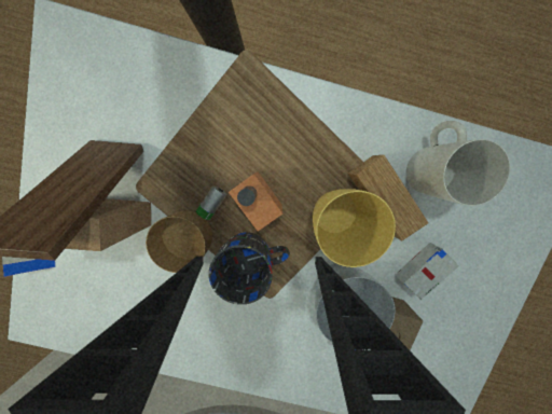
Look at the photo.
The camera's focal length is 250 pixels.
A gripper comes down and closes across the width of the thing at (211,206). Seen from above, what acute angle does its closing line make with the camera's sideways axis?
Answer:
about 36°
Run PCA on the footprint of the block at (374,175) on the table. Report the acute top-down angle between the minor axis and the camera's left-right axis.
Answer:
about 37°
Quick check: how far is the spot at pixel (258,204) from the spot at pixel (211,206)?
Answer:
about 9.1 cm
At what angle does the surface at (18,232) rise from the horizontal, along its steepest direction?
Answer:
about 57°
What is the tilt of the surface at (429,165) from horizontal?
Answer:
about 88°
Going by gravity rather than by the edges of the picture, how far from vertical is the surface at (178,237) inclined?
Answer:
about 90°
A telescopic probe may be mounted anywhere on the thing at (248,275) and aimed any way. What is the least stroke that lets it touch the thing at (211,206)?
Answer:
about 4.4 cm
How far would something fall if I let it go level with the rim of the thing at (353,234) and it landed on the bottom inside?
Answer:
about 10.4 cm
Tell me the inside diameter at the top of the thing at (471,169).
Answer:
about 7.9 cm
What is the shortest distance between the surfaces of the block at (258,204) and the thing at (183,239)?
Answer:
about 7.4 cm
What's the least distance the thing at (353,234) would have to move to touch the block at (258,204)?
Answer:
about 4.2 cm
